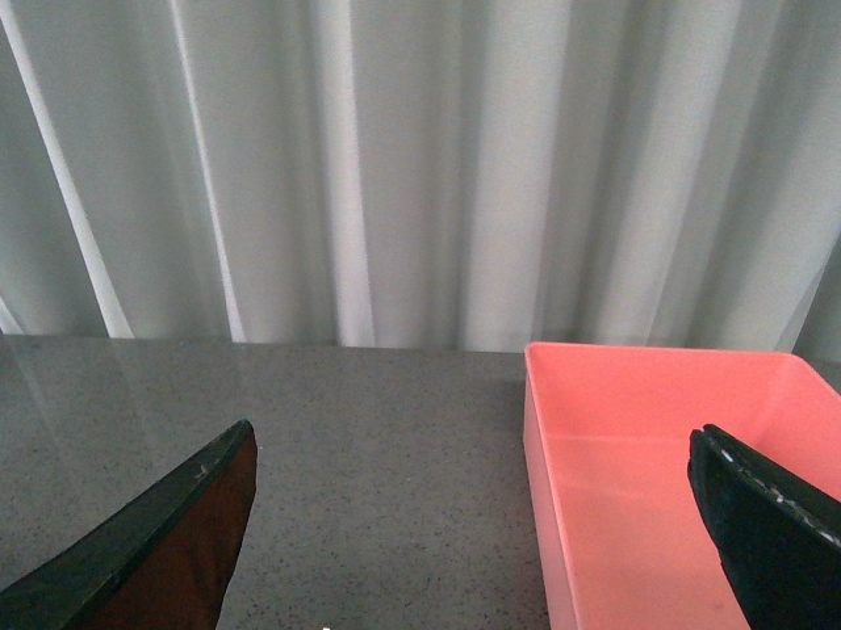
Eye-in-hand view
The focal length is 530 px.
### What planar move lines the claw up with the pink bin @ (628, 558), no forward motion?
A: 15.8 centimetres to the left; 30.3 centimetres up B: 15.8 centimetres to the right; 30.3 centimetres down C: 15.8 centimetres to the left; 30.3 centimetres down D: 15.8 centimetres to the right; 30.3 centimetres up
B

### In the approach direction, what's the distance between the fingertips and the pink bin?
A: 18.9 centimetres B: 13.0 centimetres C: 27.5 centimetres D: 8.9 centimetres
A

